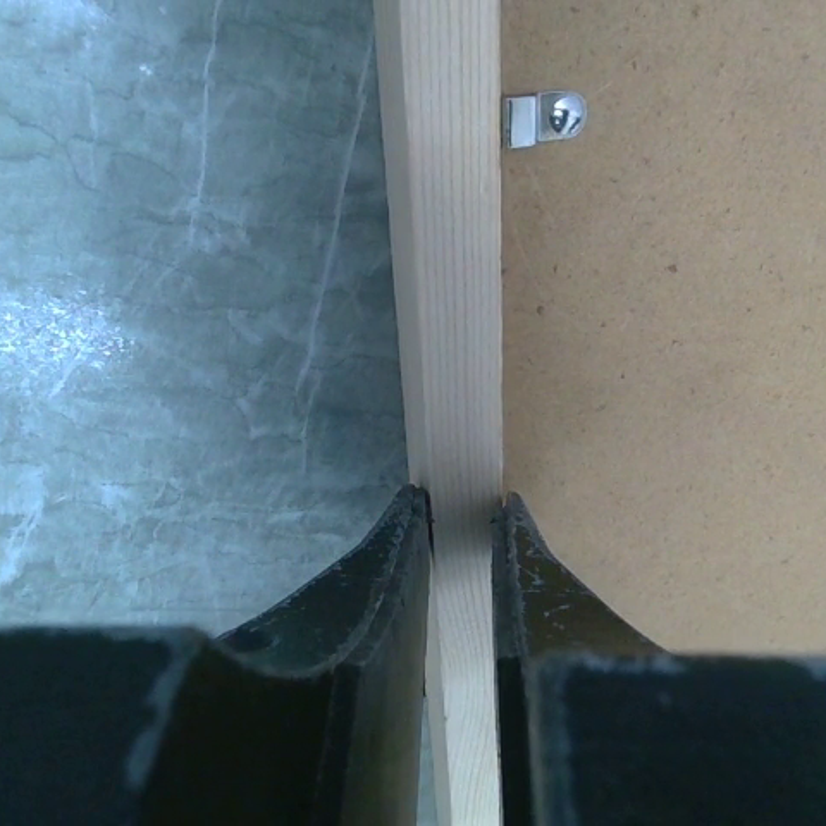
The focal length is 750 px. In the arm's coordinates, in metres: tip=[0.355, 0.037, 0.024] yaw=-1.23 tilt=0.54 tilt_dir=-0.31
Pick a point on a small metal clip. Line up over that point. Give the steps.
Small metal clip: at (544, 119)
Going straight down, the gripper lands at: (461, 492)
Gap right in the picture ≈ 0.014 m
Gap up in the picture ≈ 0.072 m
Picture right, in the arm's axes = (cos(yaw), sin(yaw)) = (cos(-1.23), sin(-1.23)) = (0.334, -0.942)
Picture up, in the arm's axes = (-sin(yaw), cos(yaw)) = (0.942, 0.334)
Move = gap right × picture right + gap up × picture up = 0.014 × (0.334, -0.942) + 0.072 × (0.942, 0.334) = (0.072, 0.011) m
Goal = tip + move = (0.355, 0.037) + (0.072, 0.011) = (0.427, 0.048) m
Length of the move = √(0.072² + 0.011²) = 0.073 m
Lined up before moving (within 0.02 m)? 0.073 ≥ 0.02, so no
